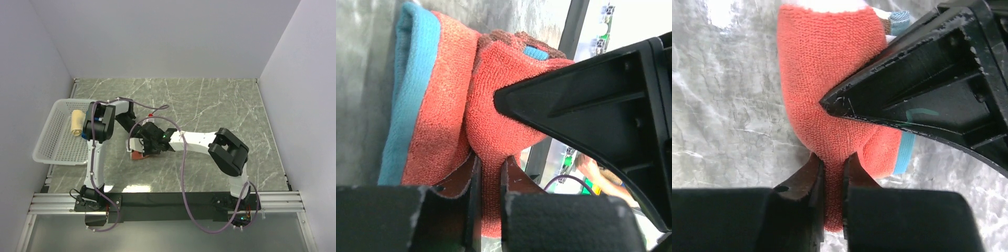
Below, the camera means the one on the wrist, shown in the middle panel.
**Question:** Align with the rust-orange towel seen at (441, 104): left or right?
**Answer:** left

